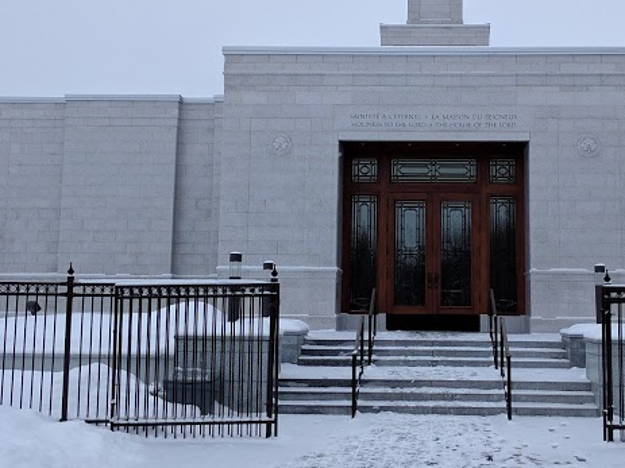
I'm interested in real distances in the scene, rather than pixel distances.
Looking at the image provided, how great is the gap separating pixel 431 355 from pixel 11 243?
448 inches

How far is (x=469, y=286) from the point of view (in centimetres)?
1723

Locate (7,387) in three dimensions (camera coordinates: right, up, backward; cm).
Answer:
(-415, -209, -1297)

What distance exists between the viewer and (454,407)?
39.2ft

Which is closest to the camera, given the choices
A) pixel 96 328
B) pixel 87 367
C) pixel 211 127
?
pixel 87 367

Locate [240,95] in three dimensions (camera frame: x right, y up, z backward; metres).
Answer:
(-1.38, 2.74, -17.57)

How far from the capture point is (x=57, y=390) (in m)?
12.8

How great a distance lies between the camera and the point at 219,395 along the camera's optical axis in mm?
12513

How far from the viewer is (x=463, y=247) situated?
17329mm

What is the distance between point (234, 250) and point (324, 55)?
421cm

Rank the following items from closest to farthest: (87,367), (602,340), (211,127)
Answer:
(602,340), (87,367), (211,127)

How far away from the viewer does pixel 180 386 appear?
12423 mm

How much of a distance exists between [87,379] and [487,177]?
8.79 m

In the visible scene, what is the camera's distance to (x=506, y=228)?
17.3 meters

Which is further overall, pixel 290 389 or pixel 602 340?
pixel 290 389

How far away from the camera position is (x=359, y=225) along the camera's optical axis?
1764 centimetres

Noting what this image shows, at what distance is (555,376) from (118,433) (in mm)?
6129

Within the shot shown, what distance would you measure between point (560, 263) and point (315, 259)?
461cm

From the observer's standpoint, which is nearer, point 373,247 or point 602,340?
point 602,340

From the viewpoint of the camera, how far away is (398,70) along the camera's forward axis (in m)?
17.2

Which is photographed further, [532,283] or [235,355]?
[532,283]

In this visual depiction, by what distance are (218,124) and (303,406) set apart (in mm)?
9940

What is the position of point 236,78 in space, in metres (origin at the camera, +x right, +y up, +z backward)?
(-1.47, 3.07, -17.62)
